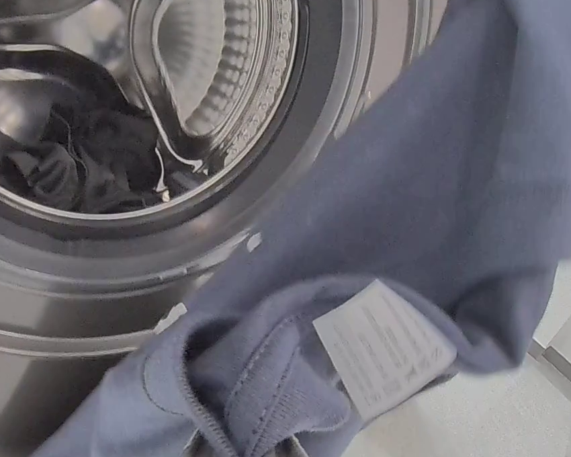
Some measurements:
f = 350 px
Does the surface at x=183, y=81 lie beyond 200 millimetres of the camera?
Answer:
yes
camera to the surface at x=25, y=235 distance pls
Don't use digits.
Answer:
two hundred two millimetres
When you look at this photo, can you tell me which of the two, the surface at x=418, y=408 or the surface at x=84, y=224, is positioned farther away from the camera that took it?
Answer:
the surface at x=418, y=408
